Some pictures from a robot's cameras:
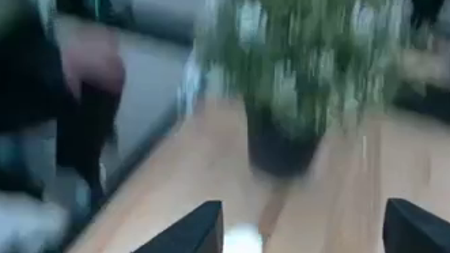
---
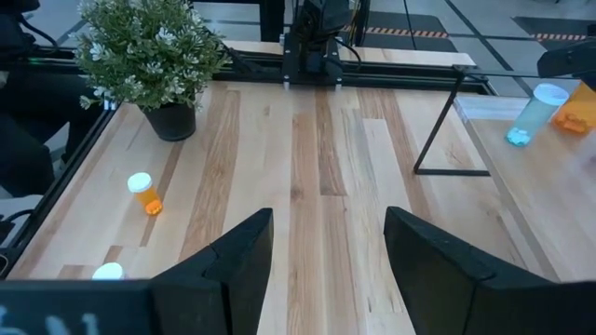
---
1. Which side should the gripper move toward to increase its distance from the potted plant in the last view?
right
